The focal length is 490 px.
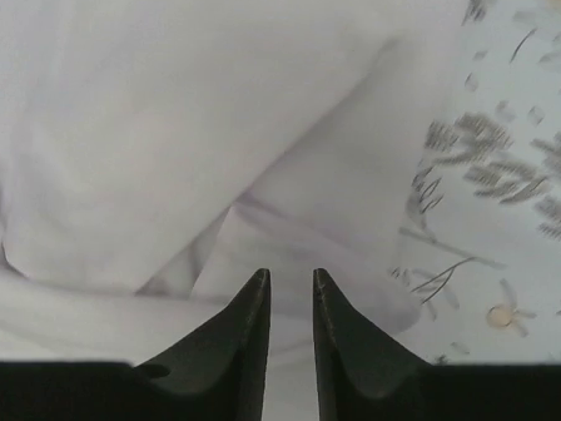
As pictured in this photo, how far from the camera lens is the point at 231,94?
18.1cm

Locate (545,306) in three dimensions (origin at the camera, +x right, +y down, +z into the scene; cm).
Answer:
(9.7, 3.5, 17.5)

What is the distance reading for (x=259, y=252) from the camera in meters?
0.19

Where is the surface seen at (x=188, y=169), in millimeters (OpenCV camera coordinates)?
(-34, -15, 186)

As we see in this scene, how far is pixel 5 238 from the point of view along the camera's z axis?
0.20 m

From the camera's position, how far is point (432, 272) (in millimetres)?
182

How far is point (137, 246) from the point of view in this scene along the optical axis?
0.633 ft

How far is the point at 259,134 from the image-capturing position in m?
0.18

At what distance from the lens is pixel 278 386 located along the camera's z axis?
19.9cm

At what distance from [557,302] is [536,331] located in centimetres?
1.3

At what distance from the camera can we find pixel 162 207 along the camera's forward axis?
189 millimetres

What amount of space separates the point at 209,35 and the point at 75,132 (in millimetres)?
64

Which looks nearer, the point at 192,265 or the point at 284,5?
the point at 284,5

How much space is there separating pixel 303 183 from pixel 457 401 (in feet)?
0.50

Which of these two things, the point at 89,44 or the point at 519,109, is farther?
the point at 89,44

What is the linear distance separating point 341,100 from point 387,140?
2.2cm

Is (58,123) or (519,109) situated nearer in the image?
(519,109)

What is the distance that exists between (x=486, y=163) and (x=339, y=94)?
58 millimetres

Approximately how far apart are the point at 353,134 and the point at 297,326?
0.248 ft

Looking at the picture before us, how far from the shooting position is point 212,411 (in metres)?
0.05

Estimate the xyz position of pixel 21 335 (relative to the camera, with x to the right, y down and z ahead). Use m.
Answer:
(-0.110, 0.053, 0.210)
